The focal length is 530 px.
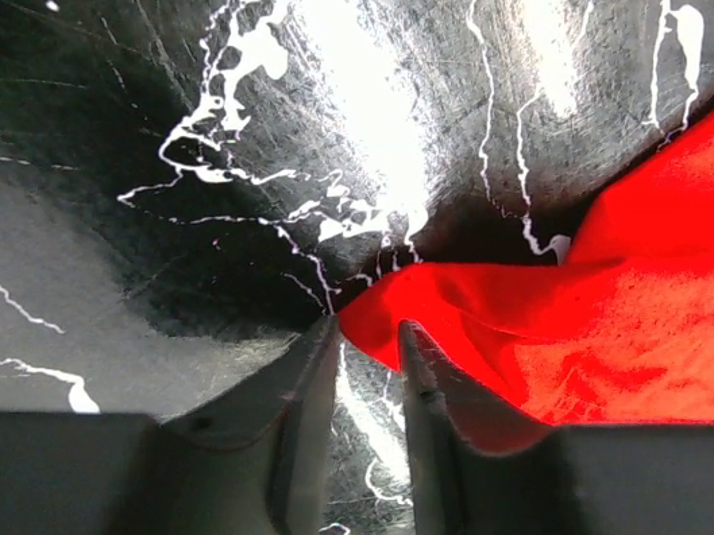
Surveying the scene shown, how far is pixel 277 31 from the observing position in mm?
110

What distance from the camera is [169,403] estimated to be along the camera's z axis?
145 mm

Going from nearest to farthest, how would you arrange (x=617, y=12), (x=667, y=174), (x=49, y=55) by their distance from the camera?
1. (x=49, y=55)
2. (x=617, y=12)
3. (x=667, y=174)

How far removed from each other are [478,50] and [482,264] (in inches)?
2.33

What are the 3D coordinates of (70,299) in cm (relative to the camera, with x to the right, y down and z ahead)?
(-6.5, 0.7, 12.1)

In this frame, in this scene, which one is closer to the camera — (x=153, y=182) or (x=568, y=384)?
(x=153, y=182)

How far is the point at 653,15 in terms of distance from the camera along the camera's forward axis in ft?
0.46

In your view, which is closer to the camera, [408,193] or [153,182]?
[153,182]

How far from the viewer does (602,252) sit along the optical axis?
15.9 centimetres

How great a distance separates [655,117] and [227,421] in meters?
0.15

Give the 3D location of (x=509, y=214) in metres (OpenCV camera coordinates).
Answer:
(0.046, -0.016, 0.157)

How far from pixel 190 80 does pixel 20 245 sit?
50 millimetres

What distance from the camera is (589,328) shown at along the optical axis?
5.55 inches

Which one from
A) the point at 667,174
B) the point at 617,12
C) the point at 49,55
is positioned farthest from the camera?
the point at 667,174

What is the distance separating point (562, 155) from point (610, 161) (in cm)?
2.1

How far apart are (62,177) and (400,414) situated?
12.6cm

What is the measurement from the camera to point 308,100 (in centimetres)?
11.9

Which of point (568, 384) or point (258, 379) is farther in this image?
point (568, 384)

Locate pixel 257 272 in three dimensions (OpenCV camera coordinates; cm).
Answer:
(-2.5, 0.1, 13.5)

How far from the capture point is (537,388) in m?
0.17

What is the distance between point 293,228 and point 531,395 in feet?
0.33

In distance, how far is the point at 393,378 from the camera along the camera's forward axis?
0.564 feet

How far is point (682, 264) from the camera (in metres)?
0.15
